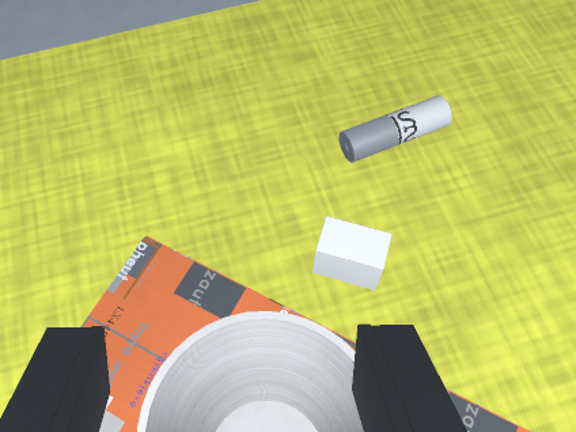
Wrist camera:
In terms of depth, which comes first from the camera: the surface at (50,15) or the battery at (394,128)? The battery at (394,128).
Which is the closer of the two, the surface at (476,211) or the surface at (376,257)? The surface at (376,257).
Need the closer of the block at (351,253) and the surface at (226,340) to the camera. The surface at (226,340).
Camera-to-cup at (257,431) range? About 0.280 meters.
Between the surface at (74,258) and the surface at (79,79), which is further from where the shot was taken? The surface at (79,79).
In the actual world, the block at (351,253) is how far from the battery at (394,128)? About 0.098 meters.
